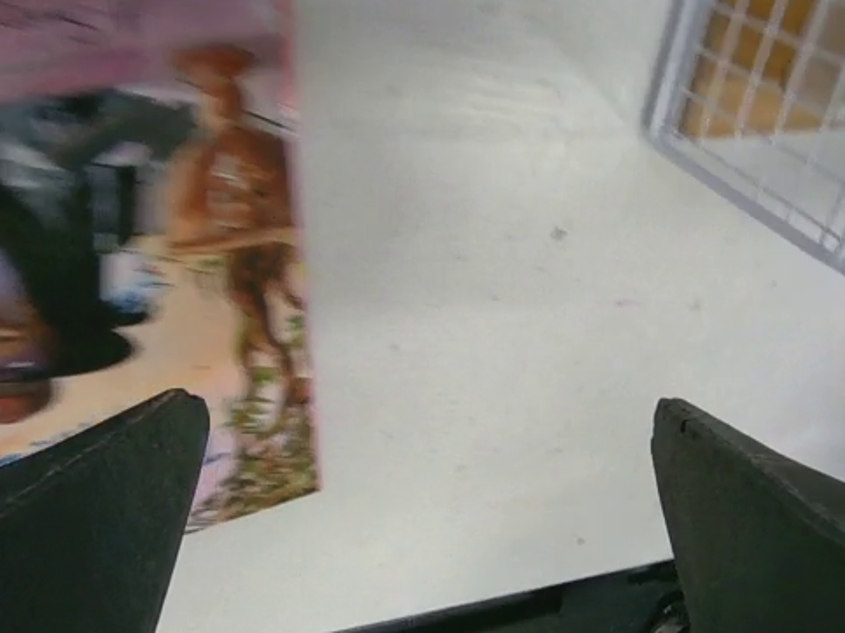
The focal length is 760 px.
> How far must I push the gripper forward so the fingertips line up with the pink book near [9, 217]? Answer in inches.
2.1
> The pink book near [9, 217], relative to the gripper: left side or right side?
left
